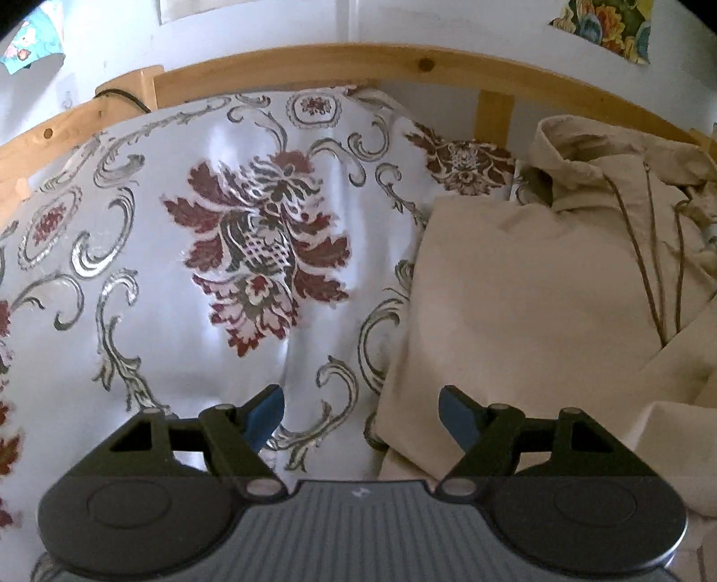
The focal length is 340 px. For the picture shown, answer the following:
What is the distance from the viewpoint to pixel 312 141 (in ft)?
0.995

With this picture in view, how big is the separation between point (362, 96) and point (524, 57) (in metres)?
0.281

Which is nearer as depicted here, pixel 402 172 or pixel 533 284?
pixel 533 284

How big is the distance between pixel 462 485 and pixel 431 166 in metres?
0.382

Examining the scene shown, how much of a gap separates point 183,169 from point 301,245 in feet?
0.388

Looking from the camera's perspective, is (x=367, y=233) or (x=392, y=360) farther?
(x=367, y=233)

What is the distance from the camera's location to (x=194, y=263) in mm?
201

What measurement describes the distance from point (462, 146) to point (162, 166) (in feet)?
1.197

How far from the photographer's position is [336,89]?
0.357 metres

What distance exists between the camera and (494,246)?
11.09 inches

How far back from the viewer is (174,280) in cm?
19.0

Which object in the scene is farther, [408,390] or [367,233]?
[367,233]

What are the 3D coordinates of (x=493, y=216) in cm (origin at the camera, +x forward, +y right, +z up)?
(30.6, 13.1, 9.4)

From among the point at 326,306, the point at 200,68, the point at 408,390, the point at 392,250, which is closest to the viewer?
the point at 408,390

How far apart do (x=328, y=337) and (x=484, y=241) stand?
16.8cm

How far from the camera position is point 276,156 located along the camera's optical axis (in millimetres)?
282

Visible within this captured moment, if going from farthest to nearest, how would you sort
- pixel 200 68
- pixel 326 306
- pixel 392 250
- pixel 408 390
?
pixel 200 68 > pixel 392 250 > pixel 326 306 > pixel 408 390

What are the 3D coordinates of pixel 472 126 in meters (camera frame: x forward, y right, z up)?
(0.411, 0.160, 0.266)

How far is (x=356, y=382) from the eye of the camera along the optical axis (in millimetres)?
216

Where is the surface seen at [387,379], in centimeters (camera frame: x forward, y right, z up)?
(20.7, 1.6, -4.4)

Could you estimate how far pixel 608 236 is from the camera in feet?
0.900

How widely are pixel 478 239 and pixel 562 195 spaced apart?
15.3 cm

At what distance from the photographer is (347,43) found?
33.3 centimetres
